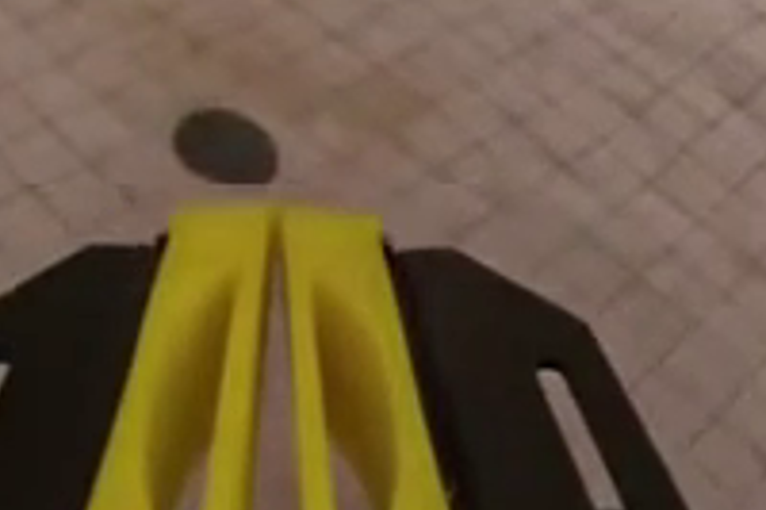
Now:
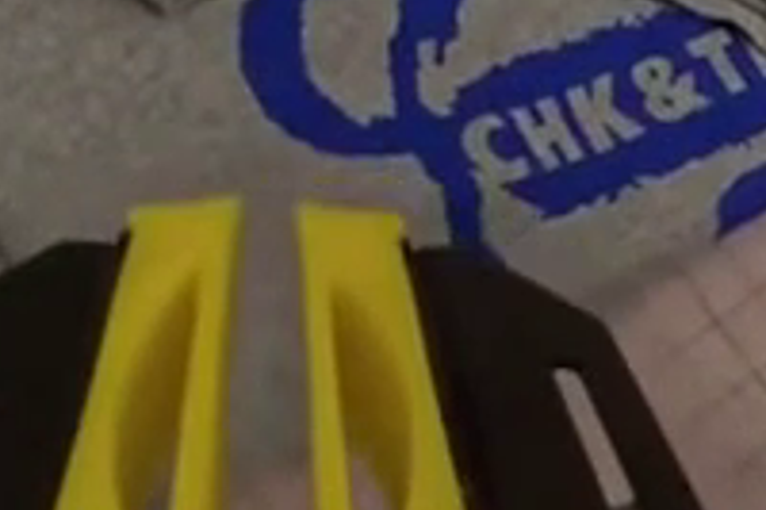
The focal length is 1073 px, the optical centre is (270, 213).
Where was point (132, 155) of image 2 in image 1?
out of view
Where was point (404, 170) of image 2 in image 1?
out of view
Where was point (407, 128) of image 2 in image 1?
out of view
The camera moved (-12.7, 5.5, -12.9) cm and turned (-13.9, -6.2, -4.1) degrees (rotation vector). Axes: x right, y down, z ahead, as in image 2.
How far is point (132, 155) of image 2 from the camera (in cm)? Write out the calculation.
In image 1: out of view, so can't triangulate
Estimated depth ≈ 37.3 cm
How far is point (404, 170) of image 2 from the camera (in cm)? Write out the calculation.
In image 1: out of view, so can't triangulate
Estimated depth ≈ 37.3 cm
